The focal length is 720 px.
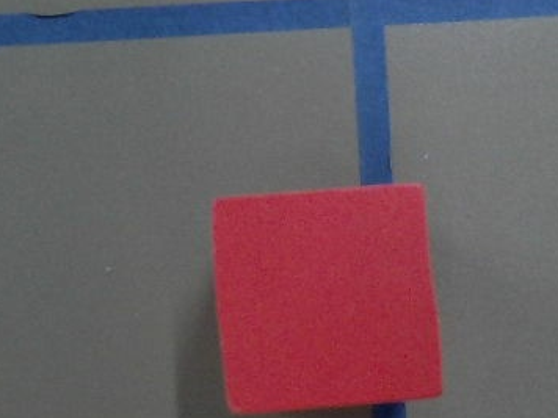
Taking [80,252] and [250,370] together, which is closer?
[250,370]

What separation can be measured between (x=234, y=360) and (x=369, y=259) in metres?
0.04

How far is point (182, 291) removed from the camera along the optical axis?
216 mm

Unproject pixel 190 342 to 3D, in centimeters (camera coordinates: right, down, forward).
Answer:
(-2.6, 4.0, 21.4)

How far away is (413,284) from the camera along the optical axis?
0.16 meters

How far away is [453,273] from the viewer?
0.696ft

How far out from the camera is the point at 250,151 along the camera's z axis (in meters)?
0.22

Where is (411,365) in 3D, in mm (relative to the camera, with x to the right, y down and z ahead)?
(30, 36, 161)

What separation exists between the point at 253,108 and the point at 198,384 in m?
0.08

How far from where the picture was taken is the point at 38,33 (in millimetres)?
229

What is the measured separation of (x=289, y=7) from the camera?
22.6cm

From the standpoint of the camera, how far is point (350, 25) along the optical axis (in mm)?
224

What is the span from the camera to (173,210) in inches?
8.64

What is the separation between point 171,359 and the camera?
21.4cm

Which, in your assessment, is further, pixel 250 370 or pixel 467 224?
pixel 467 224

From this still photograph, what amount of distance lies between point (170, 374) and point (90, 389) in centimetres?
2.4

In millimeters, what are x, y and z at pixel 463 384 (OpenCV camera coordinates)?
(54, 52, 208)

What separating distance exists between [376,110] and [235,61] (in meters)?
0.04

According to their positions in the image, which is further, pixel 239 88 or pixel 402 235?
pixel 239 88

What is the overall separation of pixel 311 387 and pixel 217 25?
0.12 m

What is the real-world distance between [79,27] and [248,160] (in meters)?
0.07
